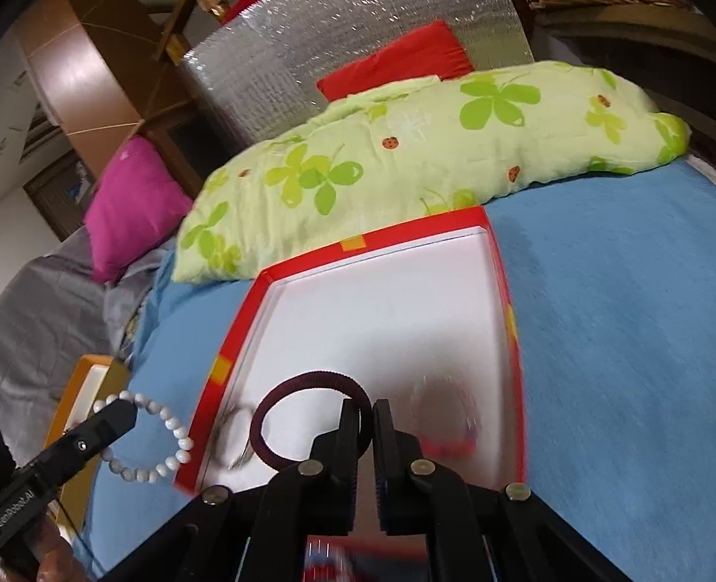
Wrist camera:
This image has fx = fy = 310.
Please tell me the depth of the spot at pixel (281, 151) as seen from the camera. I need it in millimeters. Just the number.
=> 434
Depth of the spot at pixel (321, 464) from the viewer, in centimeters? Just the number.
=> 7.6
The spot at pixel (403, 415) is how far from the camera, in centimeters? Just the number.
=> 18.1
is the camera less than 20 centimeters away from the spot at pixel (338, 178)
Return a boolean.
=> false
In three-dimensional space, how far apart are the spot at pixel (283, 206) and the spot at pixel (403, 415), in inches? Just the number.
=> 12.3
